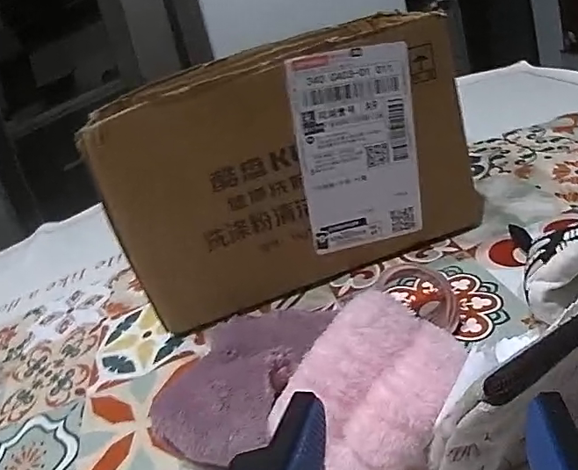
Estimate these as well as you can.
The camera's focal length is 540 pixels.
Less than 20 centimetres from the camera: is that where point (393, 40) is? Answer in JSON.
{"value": false}
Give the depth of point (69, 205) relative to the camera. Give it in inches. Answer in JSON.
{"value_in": 135.4}
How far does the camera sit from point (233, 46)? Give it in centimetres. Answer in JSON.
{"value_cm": 150.6}
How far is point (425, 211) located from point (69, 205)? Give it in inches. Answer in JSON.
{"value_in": 136.8}
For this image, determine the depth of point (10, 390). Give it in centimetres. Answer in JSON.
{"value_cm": 37.7}
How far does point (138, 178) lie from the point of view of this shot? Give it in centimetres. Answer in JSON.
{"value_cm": 31.5}
